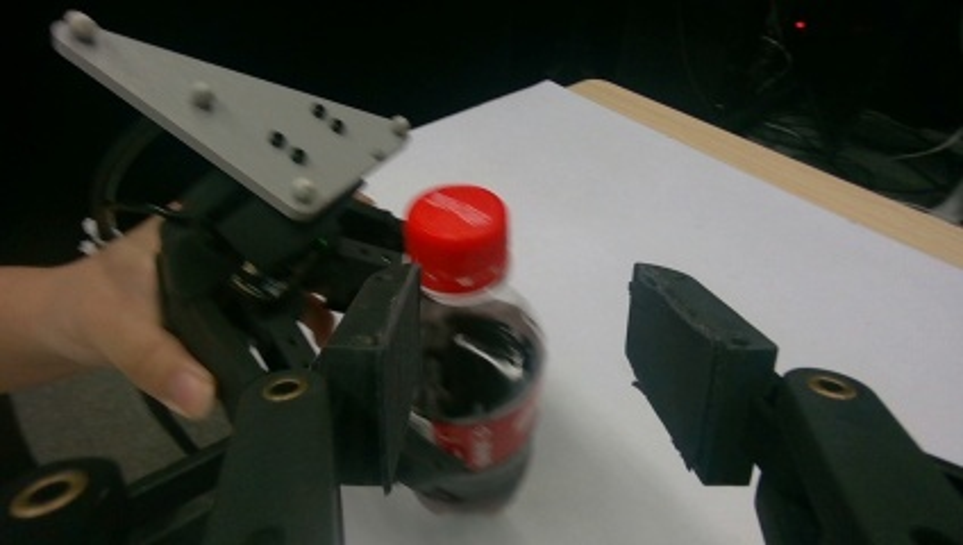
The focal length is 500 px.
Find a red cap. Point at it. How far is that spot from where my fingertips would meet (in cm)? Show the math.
Where the fingertips would meet: pixel (519, 300), depth ≈ 11.2 cm
Red cap: pixel (457, 237), depth ≈ 13.8 cm
Forward = object depth − fingertip depth = 13.8 − 11.2 = 2.6 cm
Right of the fingertips ≈ -1.5 cm
Down from the fingertips ≈ -1.6 cm
Straight-line distance = √(forward² + right² + down²) = √(2.6² + (-1.5)² + (-1.6)²) = 3.4 cm
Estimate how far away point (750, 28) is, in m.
1.552
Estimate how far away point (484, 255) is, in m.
0.144
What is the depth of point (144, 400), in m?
1.037
